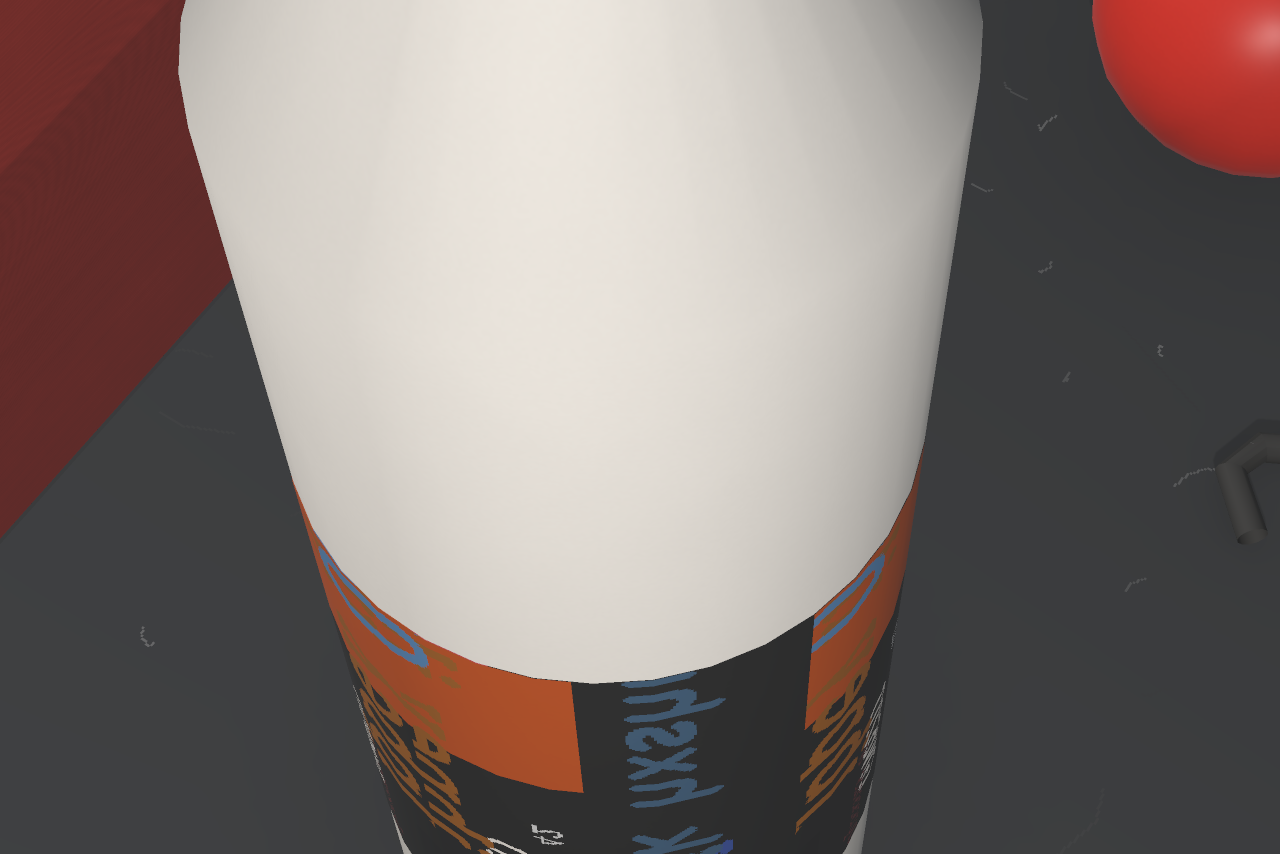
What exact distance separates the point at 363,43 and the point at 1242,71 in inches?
11.78

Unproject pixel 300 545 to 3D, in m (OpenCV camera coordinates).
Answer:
(-0.069, 0.024, 0.499)

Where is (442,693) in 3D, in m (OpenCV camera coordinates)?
(-0.027, 0.036, 0.329)

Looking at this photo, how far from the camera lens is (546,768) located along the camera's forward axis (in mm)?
338

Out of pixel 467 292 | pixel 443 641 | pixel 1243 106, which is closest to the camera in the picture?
pixel 467 292

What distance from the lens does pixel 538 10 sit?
22.6 centimetres

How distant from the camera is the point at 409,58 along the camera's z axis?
0.232m

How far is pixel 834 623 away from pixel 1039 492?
0.185 metres

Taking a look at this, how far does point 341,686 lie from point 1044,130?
201 mm

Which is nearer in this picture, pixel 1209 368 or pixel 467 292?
pixel 467 292

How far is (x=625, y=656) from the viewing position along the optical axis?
0.306 m

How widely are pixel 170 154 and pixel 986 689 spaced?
0.765 meters

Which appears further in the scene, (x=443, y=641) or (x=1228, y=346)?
(x=1228, y=346)

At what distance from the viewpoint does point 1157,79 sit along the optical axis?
1.656 ft

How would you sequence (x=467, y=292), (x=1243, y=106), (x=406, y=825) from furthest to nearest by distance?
(x=1243, y=106) → (x=406, y=825) → (x=467, y=292)

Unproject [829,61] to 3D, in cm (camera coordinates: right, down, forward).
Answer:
(1.9, -3.6, 24.0)

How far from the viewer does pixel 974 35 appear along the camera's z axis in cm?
26.3

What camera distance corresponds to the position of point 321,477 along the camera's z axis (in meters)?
0.298

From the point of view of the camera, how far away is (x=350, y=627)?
13.45 inches

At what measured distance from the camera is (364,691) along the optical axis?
0.365 meters

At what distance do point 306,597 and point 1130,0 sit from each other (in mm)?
208

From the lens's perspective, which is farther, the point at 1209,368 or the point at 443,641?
the point at 1209,368

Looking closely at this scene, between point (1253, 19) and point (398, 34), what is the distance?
0.298 metres
